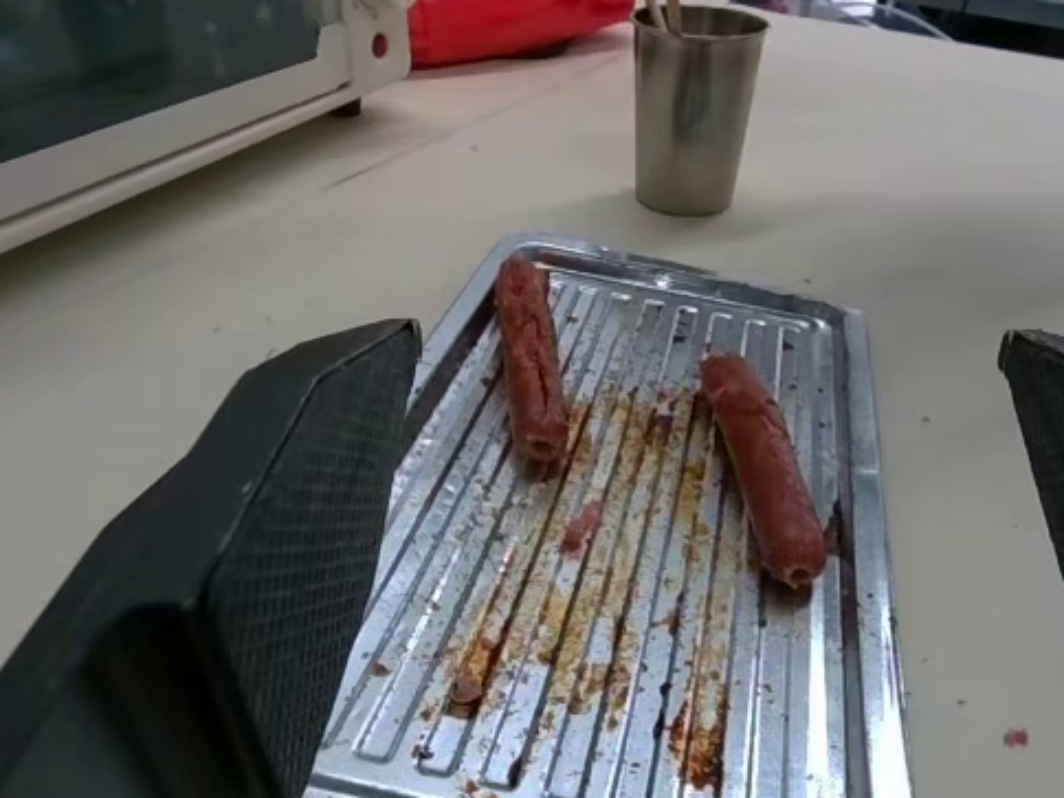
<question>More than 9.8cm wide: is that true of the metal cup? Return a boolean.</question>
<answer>False</answer>
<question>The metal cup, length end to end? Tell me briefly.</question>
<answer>Around 10.1cm, longest side.</answer>
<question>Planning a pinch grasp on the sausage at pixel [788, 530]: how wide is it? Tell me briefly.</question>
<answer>Looks like 1.6cm.</answer>
